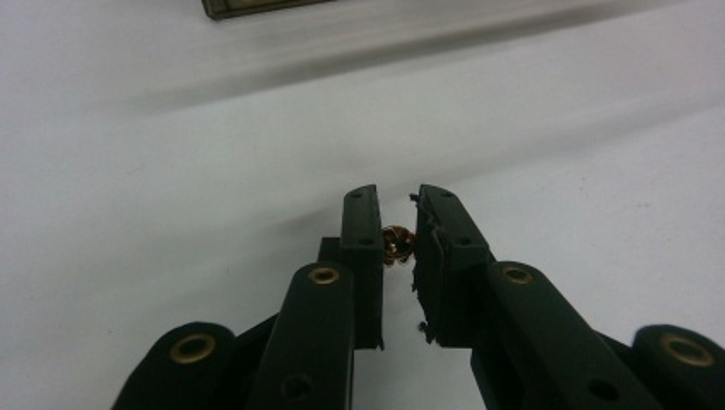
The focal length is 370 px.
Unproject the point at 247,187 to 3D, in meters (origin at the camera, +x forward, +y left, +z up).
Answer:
(0.137, 0.042, 0.006)

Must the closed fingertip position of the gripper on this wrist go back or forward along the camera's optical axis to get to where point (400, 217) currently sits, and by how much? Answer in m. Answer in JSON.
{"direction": "forward", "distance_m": 0.022}

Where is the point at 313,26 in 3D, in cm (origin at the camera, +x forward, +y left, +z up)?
(17.7, 2.3, 8.6)

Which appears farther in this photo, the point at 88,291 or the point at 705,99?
the point at 705,99

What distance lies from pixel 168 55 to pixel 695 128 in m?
0.24

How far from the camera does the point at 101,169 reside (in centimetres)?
13.7

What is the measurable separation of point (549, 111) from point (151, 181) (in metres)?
0.17

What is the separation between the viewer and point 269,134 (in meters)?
0.15

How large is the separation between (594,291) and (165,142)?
0.17 metres

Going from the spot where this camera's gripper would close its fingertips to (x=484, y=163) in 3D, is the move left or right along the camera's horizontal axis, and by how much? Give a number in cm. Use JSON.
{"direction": "right", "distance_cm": 3.9}

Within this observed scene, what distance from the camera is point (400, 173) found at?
0.472ft

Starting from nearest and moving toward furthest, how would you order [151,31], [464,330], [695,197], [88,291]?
1. [464,330]
2. [88,291]
3. [695,197]
4. [151,31]

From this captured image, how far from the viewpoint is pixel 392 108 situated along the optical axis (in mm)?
158

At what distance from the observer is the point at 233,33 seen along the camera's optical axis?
17.2 centimetres

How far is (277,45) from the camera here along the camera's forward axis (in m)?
0.17

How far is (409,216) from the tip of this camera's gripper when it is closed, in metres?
0.02

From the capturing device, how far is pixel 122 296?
0.12 meters

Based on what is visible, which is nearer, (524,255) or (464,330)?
(464,330)

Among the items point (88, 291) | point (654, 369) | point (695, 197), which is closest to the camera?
point (654, 369)

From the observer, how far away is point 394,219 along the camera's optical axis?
13.4 centimetres

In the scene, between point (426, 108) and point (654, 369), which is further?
point (426, 108)

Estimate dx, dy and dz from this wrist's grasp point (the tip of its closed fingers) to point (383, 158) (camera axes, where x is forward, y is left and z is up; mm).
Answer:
(34, 2, 25)

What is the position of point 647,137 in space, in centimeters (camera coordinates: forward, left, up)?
(15.9, -12.4, 2.9)

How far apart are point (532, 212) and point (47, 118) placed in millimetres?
193

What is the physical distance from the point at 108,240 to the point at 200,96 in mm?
68

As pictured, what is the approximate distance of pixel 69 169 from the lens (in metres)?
0.14

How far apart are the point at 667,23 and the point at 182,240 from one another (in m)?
0.26
